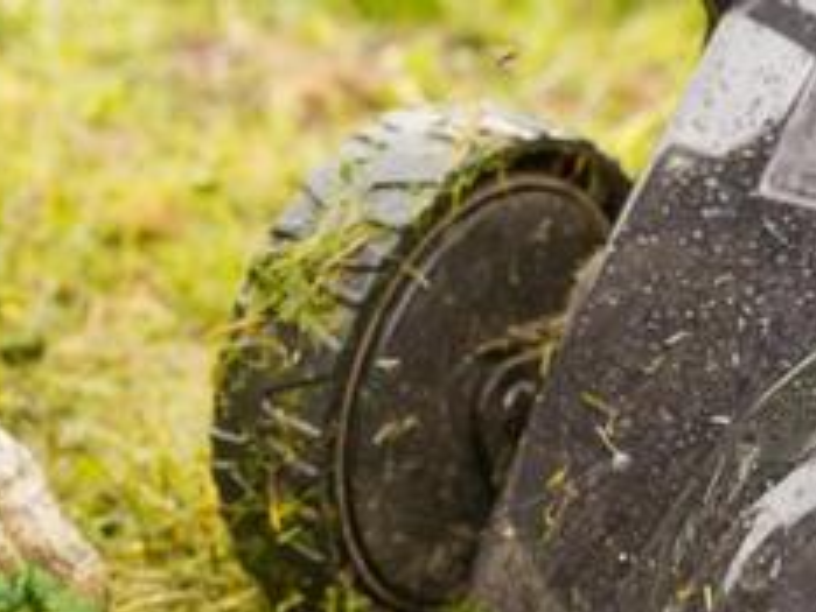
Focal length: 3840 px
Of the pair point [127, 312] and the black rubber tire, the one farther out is point [127, 312].
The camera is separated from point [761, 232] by 1.2 m.
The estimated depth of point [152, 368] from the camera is 1.5 m.
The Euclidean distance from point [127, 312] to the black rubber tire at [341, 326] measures 0.4 m.
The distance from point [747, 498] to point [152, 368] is 0.4 m.
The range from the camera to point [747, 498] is 1.1 m.
